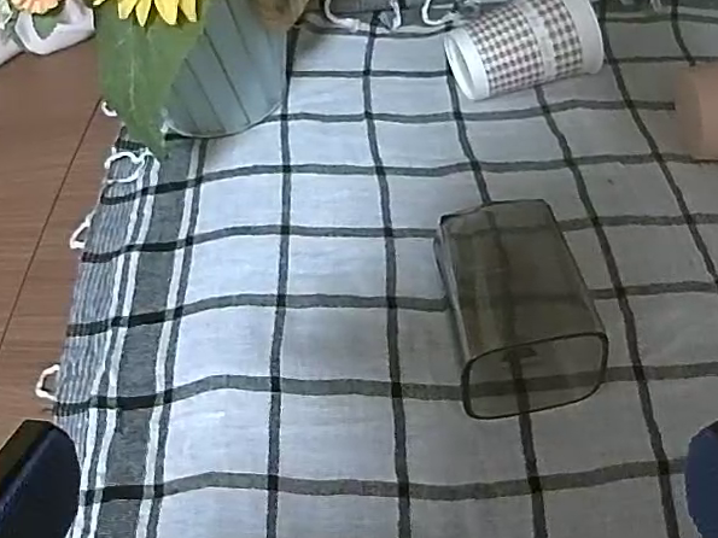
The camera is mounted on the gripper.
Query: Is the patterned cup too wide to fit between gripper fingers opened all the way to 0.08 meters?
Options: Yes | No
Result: No
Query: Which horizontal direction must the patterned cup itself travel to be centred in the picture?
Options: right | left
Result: left
